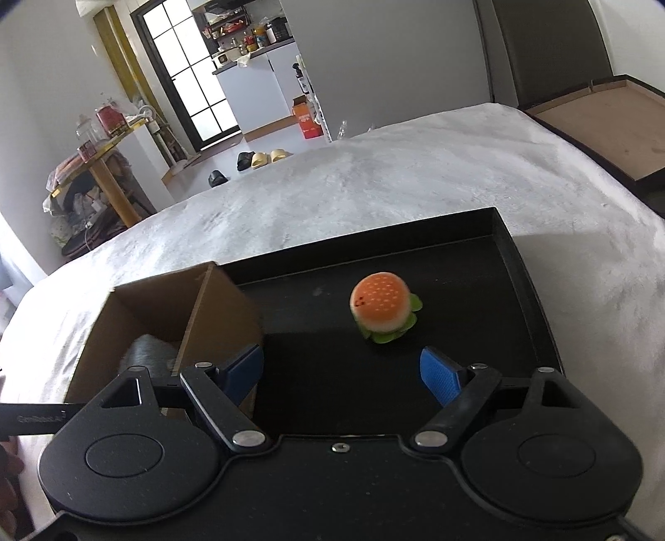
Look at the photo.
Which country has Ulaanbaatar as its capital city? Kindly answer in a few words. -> Mongolia
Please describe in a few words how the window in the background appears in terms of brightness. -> Very bright, nearly washed out
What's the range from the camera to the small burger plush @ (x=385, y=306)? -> 220 mm from the camera.
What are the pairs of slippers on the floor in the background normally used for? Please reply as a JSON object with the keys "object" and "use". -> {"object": "slippers", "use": "worn on the feet"}
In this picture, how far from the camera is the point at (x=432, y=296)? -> About 246 mm from the camera.
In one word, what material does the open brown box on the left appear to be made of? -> Cardboard
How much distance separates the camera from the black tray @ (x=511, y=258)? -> Around 223 mm.
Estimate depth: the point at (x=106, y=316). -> Somewhere near 230 mm.
